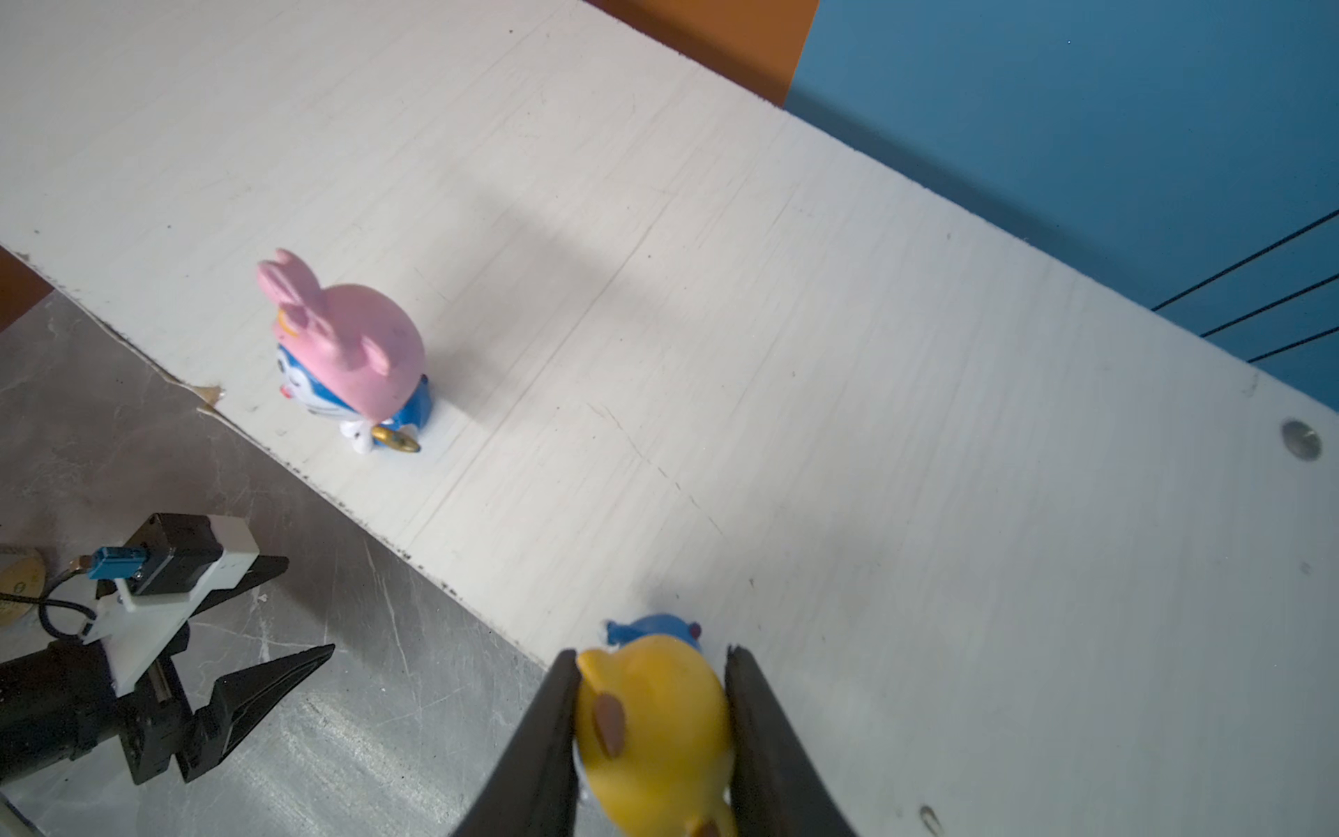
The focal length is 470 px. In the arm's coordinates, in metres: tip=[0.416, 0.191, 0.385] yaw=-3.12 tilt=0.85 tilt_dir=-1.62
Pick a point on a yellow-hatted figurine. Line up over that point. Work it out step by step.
Yellow-hatted figurine: pixel (653, 733)
Where the gripper would land: (658, 676)
Error right in the picture: about -0.002 m
Error up in the picture: about -0.006 m
Picture right, in the arm's axes = (cos(yaw), sin(yaw)) = (cos(-3.12), sin(-3.12)) = (-1.000, -0.022)
Picture up, in the arm's axes = (-sin(yaw), cos(yaw)) = (0.022, -1.000)
Move = error right * picture right + error up * picture up = -0.002 * (-1.000, -0.022) + (-0.006) * (0.022, -1.000) = (0.002, 0.006) m
Goal = tip + move = (0.416, 0.191) + (0.002, 0.006) = (0.418, 0.197) m
Distance to move = sqrt(0.002^2 + 0.006^2) = 0.006 m
Already lined up (within 0.02 m)? 0.006 < 0.02, so yes
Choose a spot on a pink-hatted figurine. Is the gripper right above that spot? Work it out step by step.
Pink-hatted figurine: pixel (349, 356)
Where the gripper would land: (658, 676)
Error right in the picture: about -0.063 m
Error up in the picture: about 0.053 m
Picture right, in the arm's axes = (cos(yaw), sin(yaw)) = (cos(-3.12), sin(-3.12)) = (-1.000, -0.022)
Picture up, in the arm's axes = (-sin(yaw), cos(yaw)) = (0.022, -1.000)
Move = error right * picture right + error up * picture up = -0.063 * (-1.000, -0.022) + 0.053 * (0.022, -1.000) = (0.064, -0.052) m
Goal = tip + move = (0.416, 0.191) + (0.064, -0.052) = (0.480, 0.139) m
Distance to move = sqrt(0.064^2 + (-0.052)^2) = 0.082 m
Lined up (within 0.02 m)? 0.082 >= 0.02, so no
